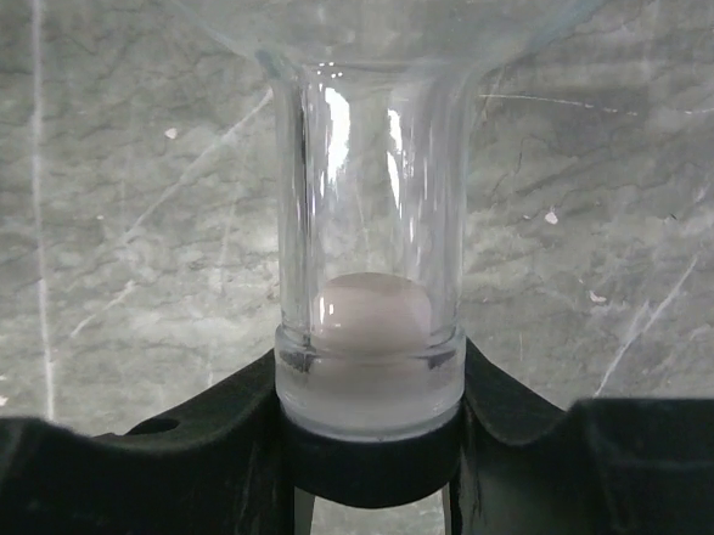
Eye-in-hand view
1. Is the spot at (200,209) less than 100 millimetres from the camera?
no
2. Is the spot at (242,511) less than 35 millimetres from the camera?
no
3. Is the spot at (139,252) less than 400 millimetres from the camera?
yes
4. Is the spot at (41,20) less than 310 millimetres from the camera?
yes
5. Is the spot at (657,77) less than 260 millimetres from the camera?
yes
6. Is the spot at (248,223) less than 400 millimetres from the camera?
yes
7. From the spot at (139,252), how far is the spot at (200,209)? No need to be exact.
~34 millimetres
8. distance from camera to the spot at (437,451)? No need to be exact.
~100 millimetres
